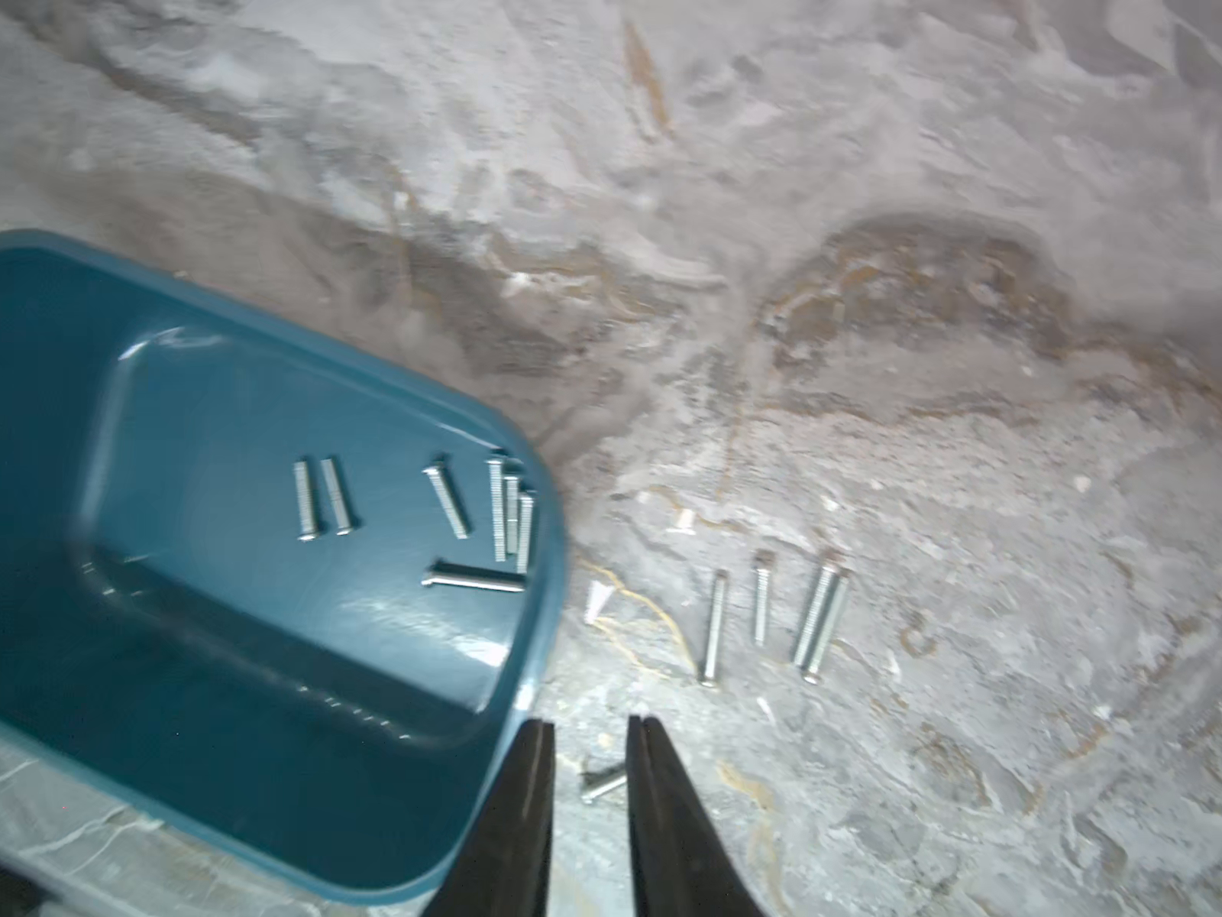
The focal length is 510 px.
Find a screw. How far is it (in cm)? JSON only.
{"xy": [438, 466], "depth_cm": 22.4}
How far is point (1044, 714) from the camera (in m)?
0.206
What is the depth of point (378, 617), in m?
0.232
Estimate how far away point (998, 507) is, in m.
0.204
